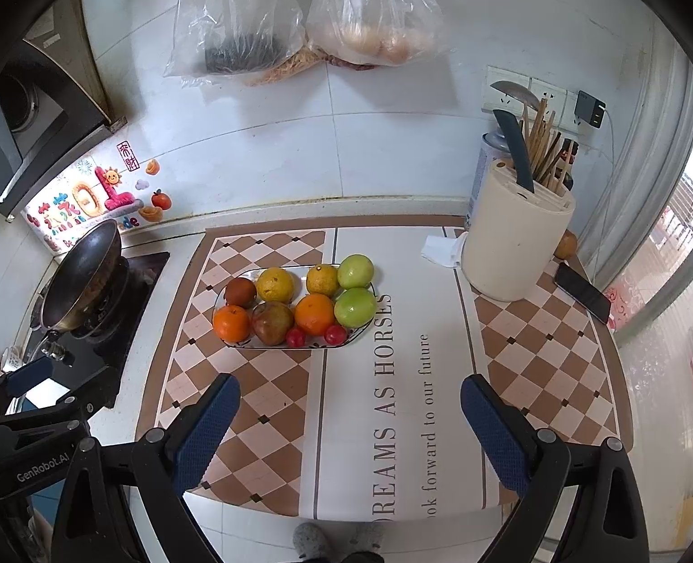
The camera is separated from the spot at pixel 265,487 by 11 in.
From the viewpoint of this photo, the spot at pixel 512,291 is 16 in away.
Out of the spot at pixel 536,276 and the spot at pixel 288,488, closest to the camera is the spot at pixel 288,488.
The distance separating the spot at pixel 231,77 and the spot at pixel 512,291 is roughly 22 in.
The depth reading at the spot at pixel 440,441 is 12 in.
